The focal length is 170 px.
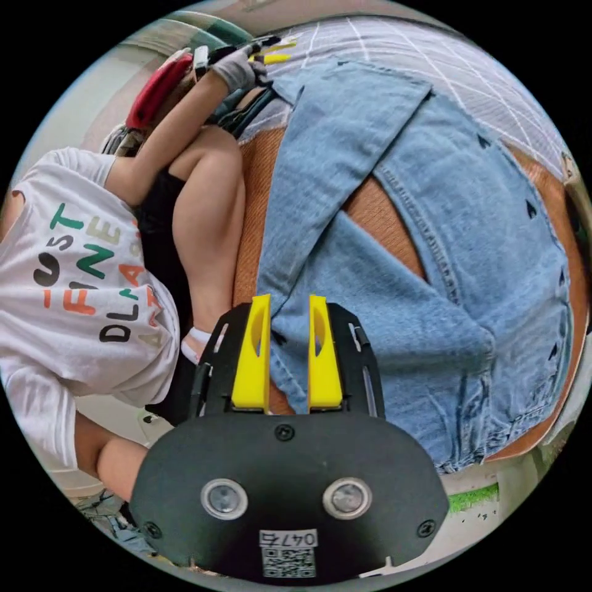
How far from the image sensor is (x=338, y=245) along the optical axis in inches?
9.02

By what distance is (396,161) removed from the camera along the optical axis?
177 millimetres

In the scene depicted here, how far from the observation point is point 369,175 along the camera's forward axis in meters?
0.201

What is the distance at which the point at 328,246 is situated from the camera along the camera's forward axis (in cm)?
23.8
